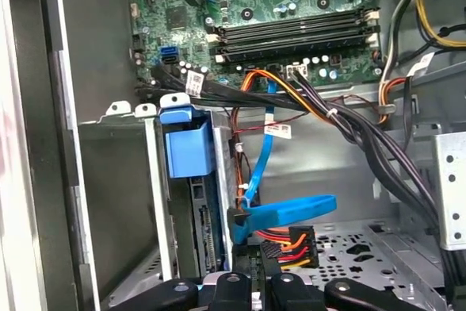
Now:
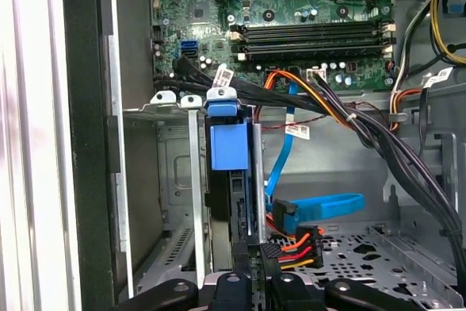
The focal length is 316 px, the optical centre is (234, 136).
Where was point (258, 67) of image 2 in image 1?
[238, 68]
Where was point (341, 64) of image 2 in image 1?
[324, 58]
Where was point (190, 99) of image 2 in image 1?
[144, 108]
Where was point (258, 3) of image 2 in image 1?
[236, 3]
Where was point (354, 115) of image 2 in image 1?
[335, 110]
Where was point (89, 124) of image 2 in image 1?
[44, 140]
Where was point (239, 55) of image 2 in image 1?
[217, 57]
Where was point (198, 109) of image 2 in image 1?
[154, 117]
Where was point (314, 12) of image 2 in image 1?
[292, 6]
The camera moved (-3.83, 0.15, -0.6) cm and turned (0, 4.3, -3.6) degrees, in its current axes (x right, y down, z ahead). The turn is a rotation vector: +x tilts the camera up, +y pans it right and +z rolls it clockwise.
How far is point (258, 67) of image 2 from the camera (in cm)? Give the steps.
Match in image 1: (238, 68)
Lens distortion: small
Without the rotation = (238, 68) rotated by (0, -4.3, 3.6) degrees = (219, 68)
Disparity in x = 219 - 258 = -39 px
Pixels from centre = 219 - 234 = -15 px
Depth = (focal length * move right - pixels from centre * move ahead) / disparity = (316 * (-3.83) - (-15) * (-0.6)) / (-39) = (-1210.28 - 9) / (-39) = -1219.28 / (-39) = 31.3 cm
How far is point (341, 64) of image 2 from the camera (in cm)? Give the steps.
Match in image 1: (324, 58)
Lens distortion: small
Without the rotation = (324, 58) rotated by (0, -4.3, 3.6) degrees = (303, 64)
Disparity in x = 303 - 341 = -38 px
Pixels from centre = 303 - 234 = 69 px
Depth = (focal length * move right - pixels from centre * move ahead) / disparity = (316 * (-3.83) - 69 * (-0.6)) / (-38) = (-1210.28 - (-41.4)) / (-38) = -1168.88 / (-38) = 30.8 cm
